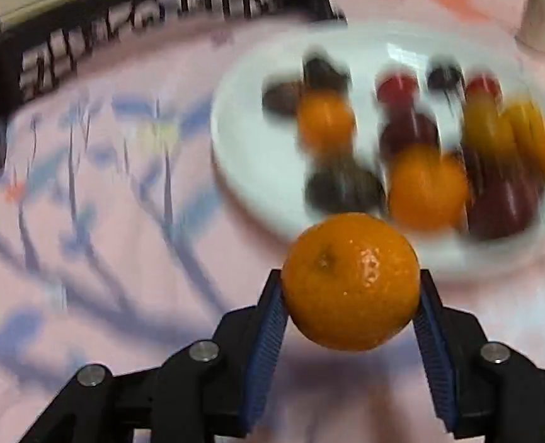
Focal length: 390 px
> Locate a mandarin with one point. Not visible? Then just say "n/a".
(351, 282)
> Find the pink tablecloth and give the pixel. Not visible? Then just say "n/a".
(95, 221)
